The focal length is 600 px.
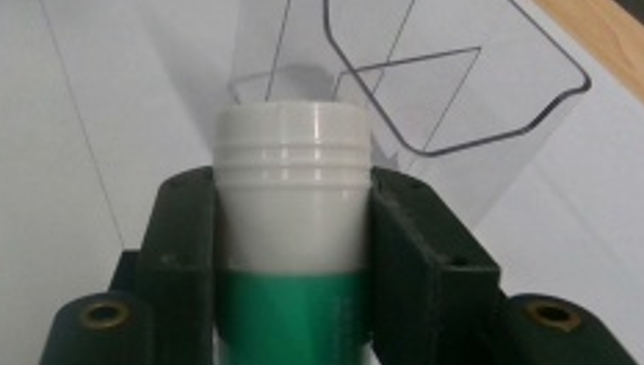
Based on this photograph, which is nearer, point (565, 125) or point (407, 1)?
point (407, 1)

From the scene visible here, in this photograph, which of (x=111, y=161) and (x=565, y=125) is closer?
(x=111, y=161)

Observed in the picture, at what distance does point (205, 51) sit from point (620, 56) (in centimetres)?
28.1

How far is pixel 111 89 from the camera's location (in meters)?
0.281

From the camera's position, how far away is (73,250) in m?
0.224

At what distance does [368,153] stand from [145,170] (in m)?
0.180

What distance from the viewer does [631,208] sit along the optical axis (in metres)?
0.313

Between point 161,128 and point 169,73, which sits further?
point 169,73

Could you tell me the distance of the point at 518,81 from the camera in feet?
0.702

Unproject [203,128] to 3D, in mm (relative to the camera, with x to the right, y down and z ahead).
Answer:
(-57, -26, 280)

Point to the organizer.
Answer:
[399, 31]

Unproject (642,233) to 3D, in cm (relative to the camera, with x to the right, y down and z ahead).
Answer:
(14.8, 2.4, 30.4)

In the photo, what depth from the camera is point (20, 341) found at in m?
0.198

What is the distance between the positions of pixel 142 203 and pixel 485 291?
19.4 centimetres

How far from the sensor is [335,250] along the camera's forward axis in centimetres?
9.0

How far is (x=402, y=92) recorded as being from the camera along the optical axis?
0.231 metres

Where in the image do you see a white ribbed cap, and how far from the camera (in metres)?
[291, 269], 0.088 metres

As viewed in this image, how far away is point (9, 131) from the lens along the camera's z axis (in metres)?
0.251

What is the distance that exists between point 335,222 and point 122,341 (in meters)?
0.038
